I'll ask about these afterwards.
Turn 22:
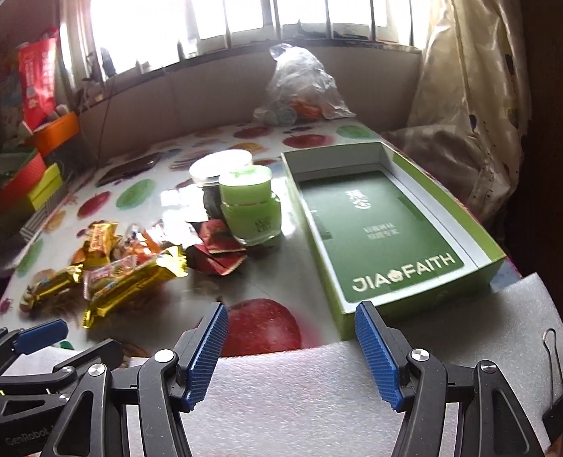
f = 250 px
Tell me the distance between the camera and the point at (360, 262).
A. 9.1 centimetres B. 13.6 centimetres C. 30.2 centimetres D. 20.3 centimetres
D.
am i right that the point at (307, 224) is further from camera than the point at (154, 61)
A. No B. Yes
A.
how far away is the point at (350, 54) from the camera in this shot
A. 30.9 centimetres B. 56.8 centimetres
B.
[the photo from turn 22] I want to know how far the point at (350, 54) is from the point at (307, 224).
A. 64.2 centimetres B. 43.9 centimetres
A.
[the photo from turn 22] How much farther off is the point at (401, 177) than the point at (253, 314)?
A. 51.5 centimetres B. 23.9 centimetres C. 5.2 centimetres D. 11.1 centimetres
D.
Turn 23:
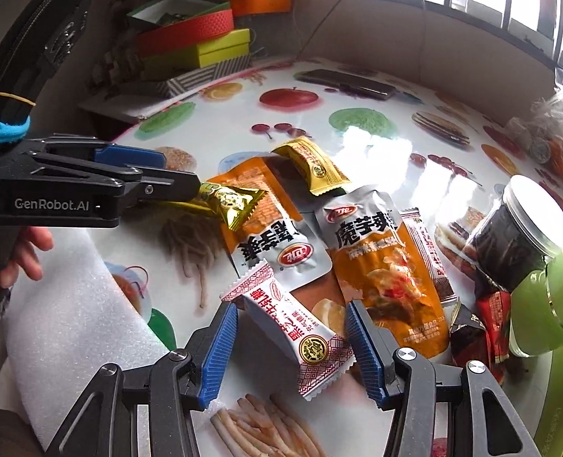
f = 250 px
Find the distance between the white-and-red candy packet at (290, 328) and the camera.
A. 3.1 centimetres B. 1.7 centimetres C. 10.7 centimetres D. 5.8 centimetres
C.
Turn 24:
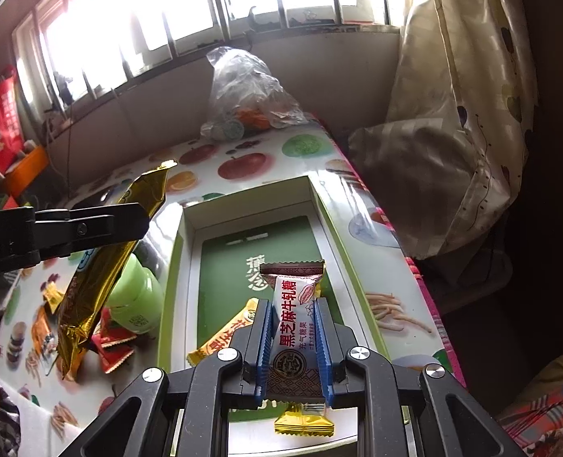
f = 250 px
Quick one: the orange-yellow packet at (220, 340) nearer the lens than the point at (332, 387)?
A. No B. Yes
A.
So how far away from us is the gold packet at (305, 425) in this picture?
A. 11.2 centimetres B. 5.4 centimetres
A.
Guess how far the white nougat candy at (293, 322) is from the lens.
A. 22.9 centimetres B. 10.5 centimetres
B.
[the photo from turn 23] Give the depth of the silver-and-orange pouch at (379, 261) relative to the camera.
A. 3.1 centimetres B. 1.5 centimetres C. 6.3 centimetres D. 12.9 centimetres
D.
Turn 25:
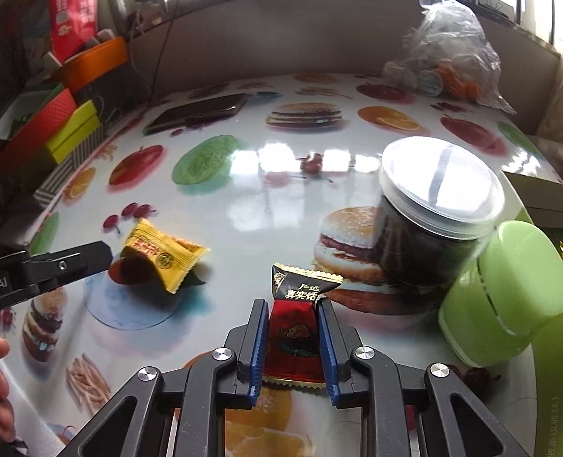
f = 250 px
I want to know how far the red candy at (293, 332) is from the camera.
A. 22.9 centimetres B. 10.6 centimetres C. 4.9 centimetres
B.
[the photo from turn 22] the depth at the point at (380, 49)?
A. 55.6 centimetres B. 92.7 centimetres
A.
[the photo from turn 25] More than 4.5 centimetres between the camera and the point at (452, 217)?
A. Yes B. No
A.
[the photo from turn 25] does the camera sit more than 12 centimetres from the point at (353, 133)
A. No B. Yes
B.
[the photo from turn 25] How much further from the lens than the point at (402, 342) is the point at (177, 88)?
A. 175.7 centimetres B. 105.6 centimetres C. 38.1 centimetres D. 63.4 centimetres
C.
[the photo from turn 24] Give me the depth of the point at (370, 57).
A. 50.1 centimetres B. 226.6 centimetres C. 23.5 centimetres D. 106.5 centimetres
A.
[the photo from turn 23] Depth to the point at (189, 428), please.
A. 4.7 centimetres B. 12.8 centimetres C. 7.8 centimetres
A.
